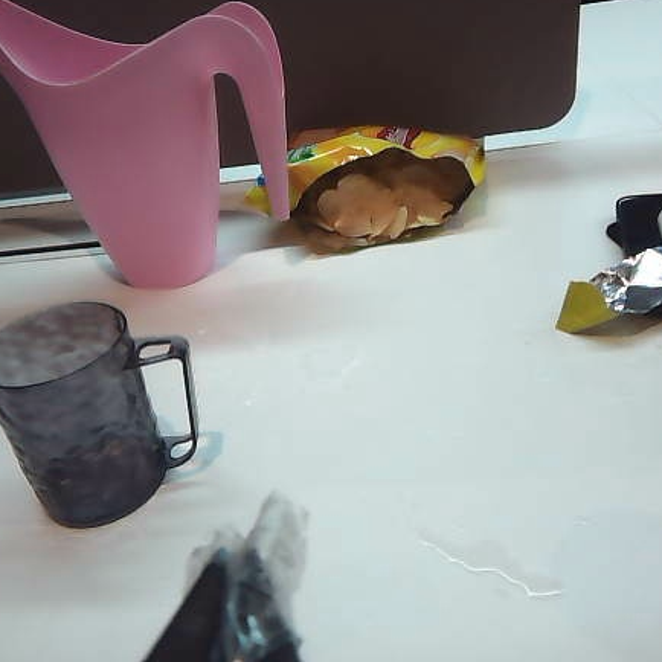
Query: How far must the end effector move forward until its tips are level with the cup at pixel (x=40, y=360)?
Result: Around 237 mm to go.
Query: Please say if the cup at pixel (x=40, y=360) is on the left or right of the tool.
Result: My answer: left.
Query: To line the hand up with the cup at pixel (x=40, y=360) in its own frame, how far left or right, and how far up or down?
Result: Move 137 mm to the left and 146 mm down.
